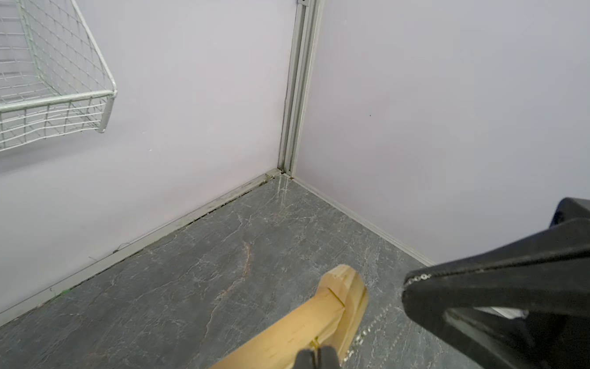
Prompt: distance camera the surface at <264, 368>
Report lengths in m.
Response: Approx. 0.128 m.

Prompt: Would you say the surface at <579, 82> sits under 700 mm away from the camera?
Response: Yes.

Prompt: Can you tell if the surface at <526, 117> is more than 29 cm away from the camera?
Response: Yes.

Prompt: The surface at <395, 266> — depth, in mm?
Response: Approx. 559 mm.

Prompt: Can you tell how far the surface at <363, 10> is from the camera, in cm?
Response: Approx. 56.2 cm.

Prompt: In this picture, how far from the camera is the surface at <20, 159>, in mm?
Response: Approx. 377 mm.

